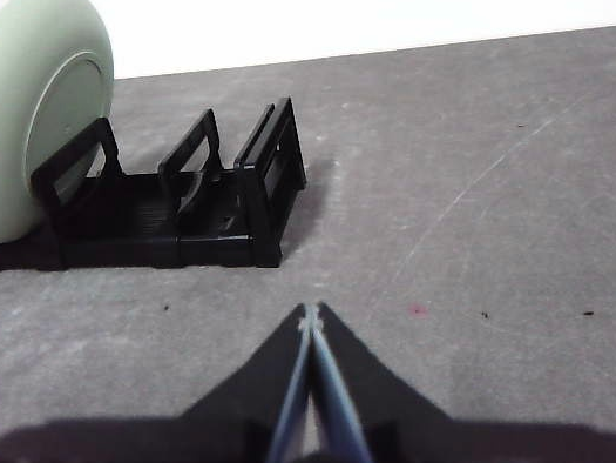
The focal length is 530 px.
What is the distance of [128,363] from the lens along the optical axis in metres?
0.31

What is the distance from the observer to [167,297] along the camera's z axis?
355 millimetres

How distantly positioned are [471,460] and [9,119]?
34.1 cm

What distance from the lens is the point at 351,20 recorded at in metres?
0.74

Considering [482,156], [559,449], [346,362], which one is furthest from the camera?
[482,156]

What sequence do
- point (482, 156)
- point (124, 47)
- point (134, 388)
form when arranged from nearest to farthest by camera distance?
point (134, 388)
point (482, 156)
point (124, 47)

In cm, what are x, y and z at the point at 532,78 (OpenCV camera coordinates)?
(24.6, -16.8, 57.6)

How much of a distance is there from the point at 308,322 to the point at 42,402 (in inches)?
9.50

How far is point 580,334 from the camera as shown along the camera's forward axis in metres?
0.28

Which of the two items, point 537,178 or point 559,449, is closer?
point 559,449

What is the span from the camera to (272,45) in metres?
0.78

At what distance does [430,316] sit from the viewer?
0.997 feet

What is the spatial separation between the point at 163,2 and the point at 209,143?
0.44 metres

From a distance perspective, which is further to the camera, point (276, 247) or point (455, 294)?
point (276, 247)

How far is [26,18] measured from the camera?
31.5cm

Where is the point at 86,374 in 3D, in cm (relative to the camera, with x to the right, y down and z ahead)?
(-12.6, 8.1, 30.7)

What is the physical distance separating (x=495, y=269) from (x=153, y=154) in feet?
1.25

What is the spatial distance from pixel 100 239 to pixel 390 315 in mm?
232

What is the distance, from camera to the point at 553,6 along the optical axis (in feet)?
2.26

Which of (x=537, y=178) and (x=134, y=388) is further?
(x=537, y=178)

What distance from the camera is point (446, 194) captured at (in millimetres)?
407

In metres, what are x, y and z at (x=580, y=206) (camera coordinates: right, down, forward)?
(0.189, -0.018, 0.367)

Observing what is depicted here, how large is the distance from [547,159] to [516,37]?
36.2 cm
